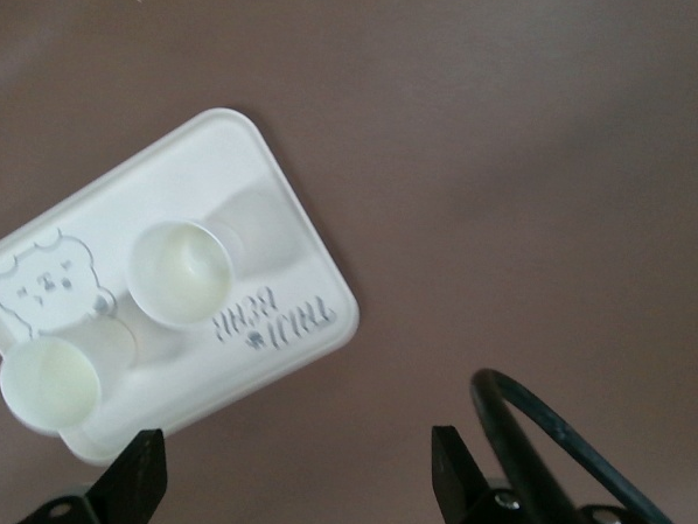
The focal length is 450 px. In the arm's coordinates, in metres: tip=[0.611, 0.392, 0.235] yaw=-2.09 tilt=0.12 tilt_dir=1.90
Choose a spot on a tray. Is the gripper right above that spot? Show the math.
Tray: at (232, 162)
Spot straight below the gripper: (332, 284)
Gap right in the image ≈ -0.081 m
Gap up in the image ≈ 0.103 m
Image right, in the arm's axes = (cos(yaw), sin(yaw)) = (cos(-2.09), sin(-2.09)) = (-0.496, -0.868)
Image up, in the arm's axes = (-sin(yaw), cos(yaw)) = (0.868, -0.496)
Move = gap right * image right + gap up * image up = -0.081 * (-0.496, -0.868) + 0.103 * (0.868, -0.496) = (0.130, 0.019) m
New position = tip + move = (0.611, 0.392) + (0.130, 0.019) = (0.741, 0.411) m
Length of the move = sqrt(0.130^2 + 0.019^2) = 0.131 m
Lined up (within 0.02 m)? 0.131 >= 0.02, so no
